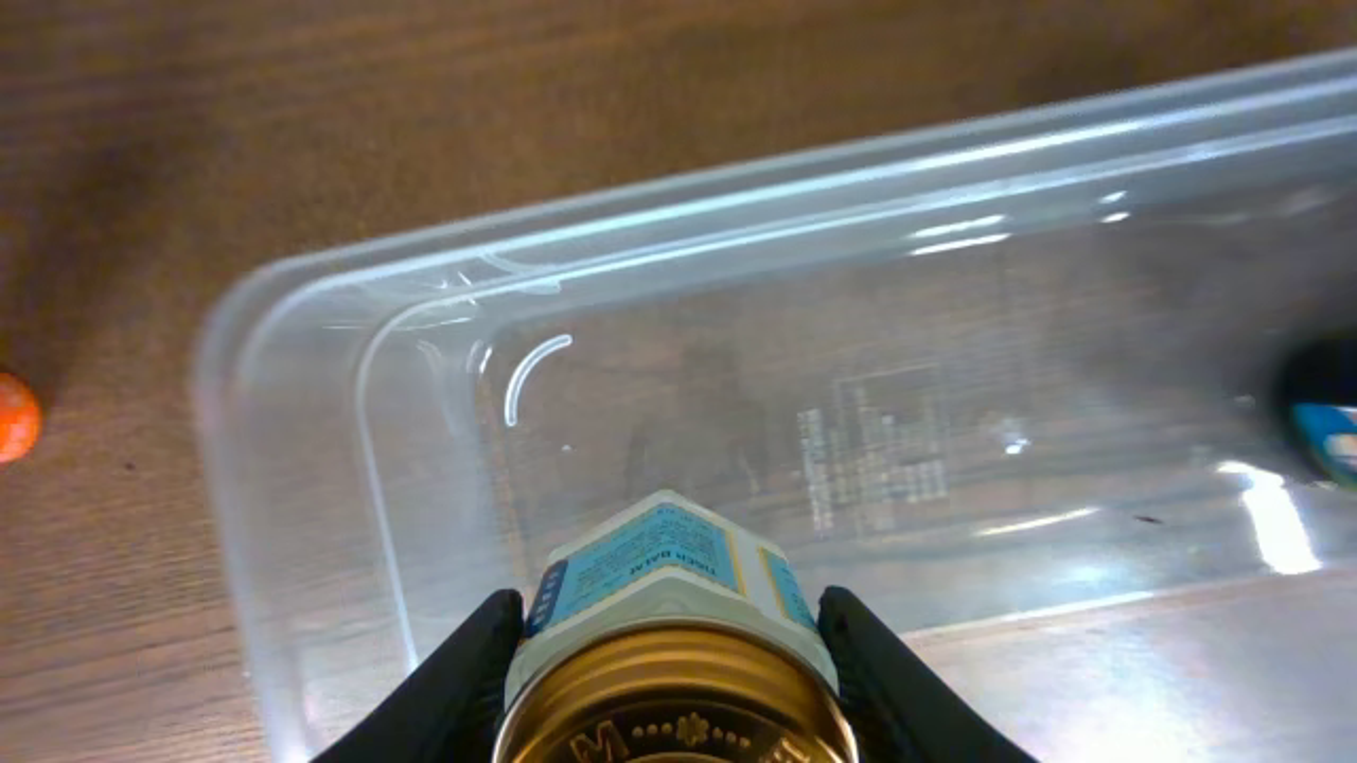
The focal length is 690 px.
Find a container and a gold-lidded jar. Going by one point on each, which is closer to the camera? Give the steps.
Container: at (921, 340), depth ≈ 19.8 cm
Gold-lidded jar: at (681, 689), depth ≈ 6.6 cm
Depths: 6.6 < 19.8
Closer to the camera: gold-lidded jar
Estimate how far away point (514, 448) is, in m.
0.203
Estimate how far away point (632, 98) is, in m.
0.196
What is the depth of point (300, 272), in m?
0.201
